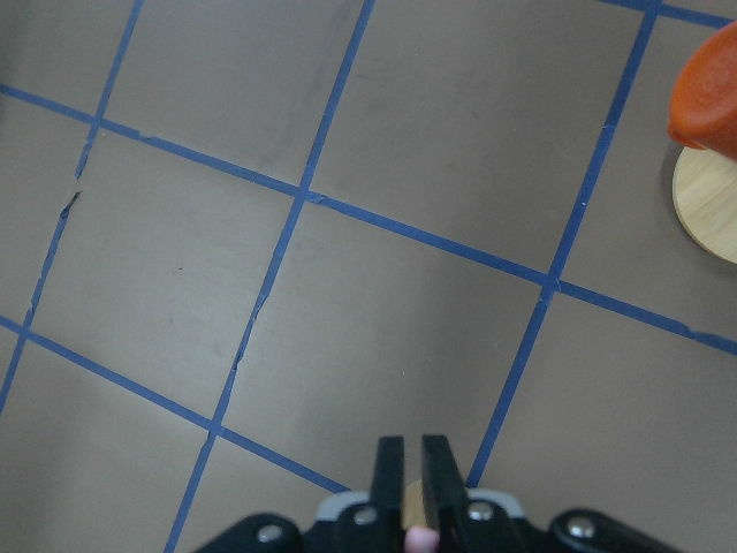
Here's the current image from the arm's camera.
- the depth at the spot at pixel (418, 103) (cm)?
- It's roughly 48 cm from the lens.
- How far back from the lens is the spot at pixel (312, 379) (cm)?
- I'd say 50 cm.
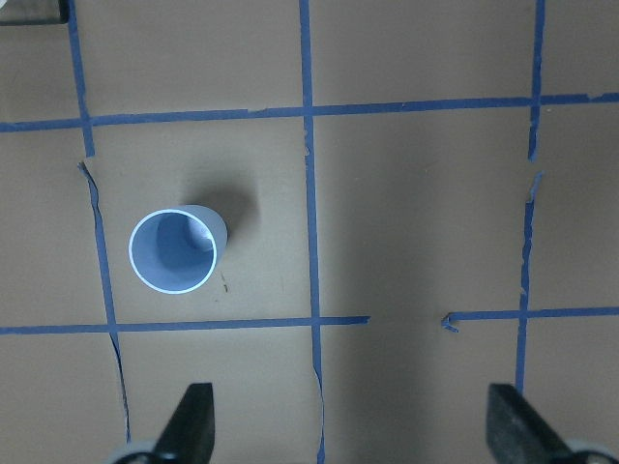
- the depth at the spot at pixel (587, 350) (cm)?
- It's roughly 53 cm from the lens.
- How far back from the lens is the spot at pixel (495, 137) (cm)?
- I'd say 48 cm.
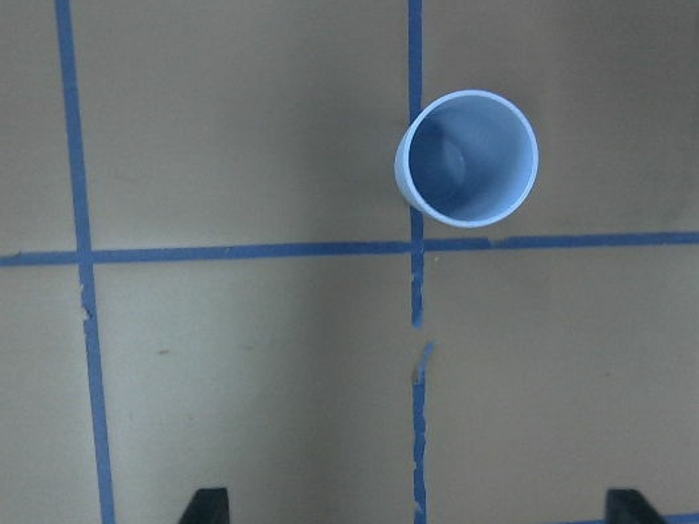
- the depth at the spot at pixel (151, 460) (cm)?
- It's roughly 47 cm from the lens.
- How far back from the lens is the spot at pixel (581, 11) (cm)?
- I'd say 45 cm.
